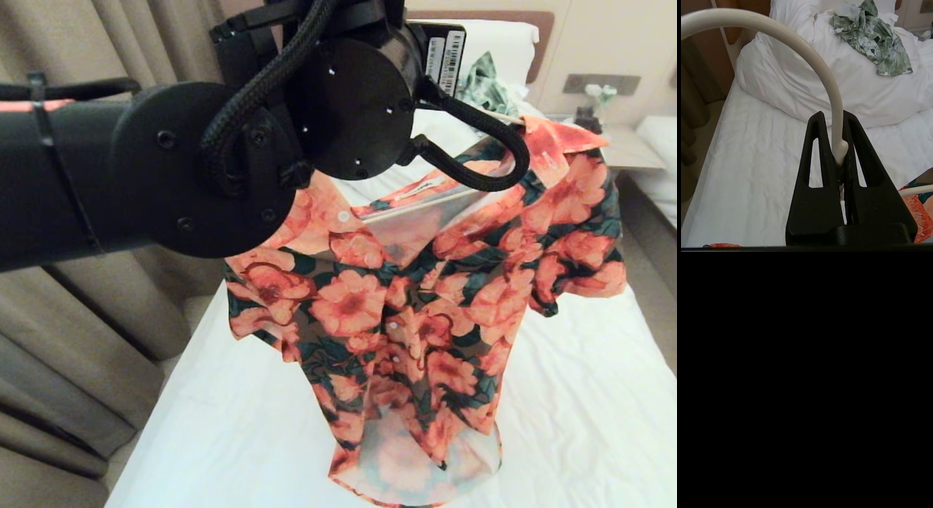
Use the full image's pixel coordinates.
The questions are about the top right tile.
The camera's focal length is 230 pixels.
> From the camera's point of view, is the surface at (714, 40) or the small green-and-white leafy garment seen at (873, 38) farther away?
Between the small green-and-white leafy garment seen at (873, 38) and the surface at (714, 40), the object deeper in the scene is the surface at (714, 40).
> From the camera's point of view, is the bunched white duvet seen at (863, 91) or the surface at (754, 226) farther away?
Between the surface at (754, 226) and the bunched white duvet seen at (863, 91), the object deeper in the scene is the bunched white duvet seen at (863, 91).
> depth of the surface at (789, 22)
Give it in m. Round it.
Looking through the camera, the surface at (789, 22) is about 0.95 m away.
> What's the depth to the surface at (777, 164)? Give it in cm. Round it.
Seen from the camera, the surface at (777, 164) lies at a depth of 92 cm.
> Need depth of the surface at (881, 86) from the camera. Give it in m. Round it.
The z-distance from the camera to the surface at (881, 86) is 0.92 m.
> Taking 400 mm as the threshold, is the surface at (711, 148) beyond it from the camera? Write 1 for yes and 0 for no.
1
